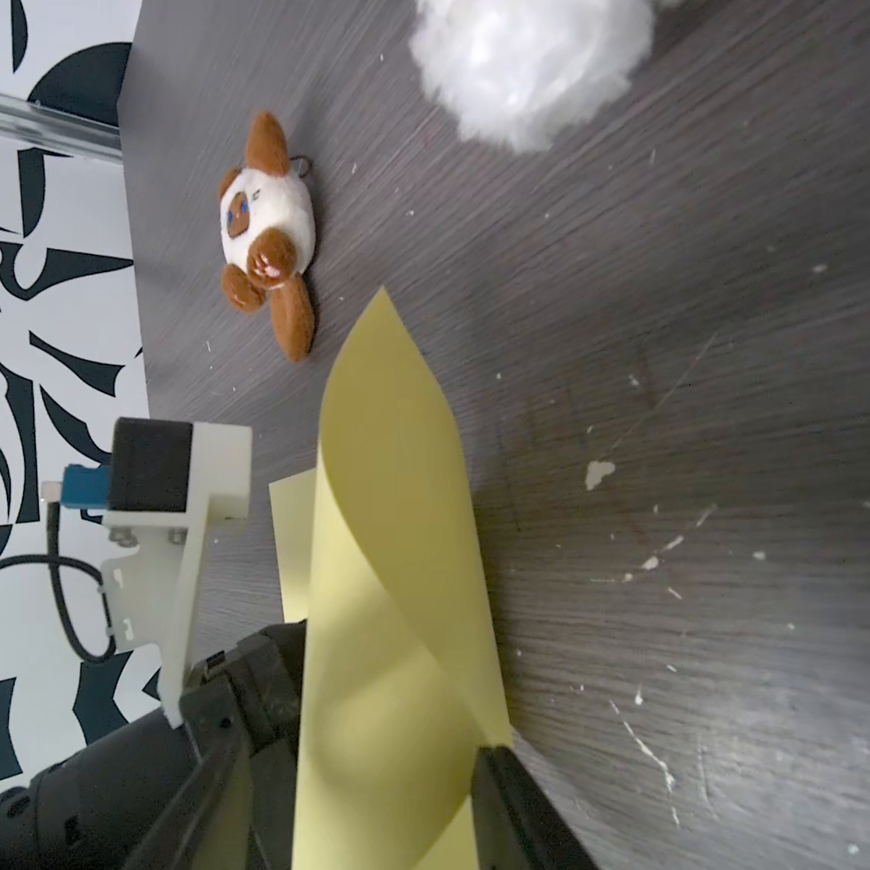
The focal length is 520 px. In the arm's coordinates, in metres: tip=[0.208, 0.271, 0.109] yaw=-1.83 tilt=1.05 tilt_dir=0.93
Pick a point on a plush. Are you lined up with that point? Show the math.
Plush: pixel (264, 192)
Going straight down, the gripper lands at: (672, 644)
Error right in the image ~ -0.199 m
Error up in the image ~ 0.159 m
Image right, in the arm's axes = (cos(yaw), sin(yaw)) = (cos(-1.83), sin(-1.83)) = (-0.256, -0.967)
Image up, in the arm's axes = (-sin(yaw), cos(yaw)) = (0.967, -0.256)
Move = error right * image right + error up * image up = -0.199 * (-0.256, -0.967) + 0.159 * (0.967, -0.256) = (0.205, 0.152) m
New position = tip + move = (0.208, 0.271) + (0.205, 0.152) = (0.413, 0.423) m
Length of the move = sqrt(0.205**2 + 0.152**2) = 0.255 m
Lined up (within 0.02 m)? 0.255 >= 0.02, so no
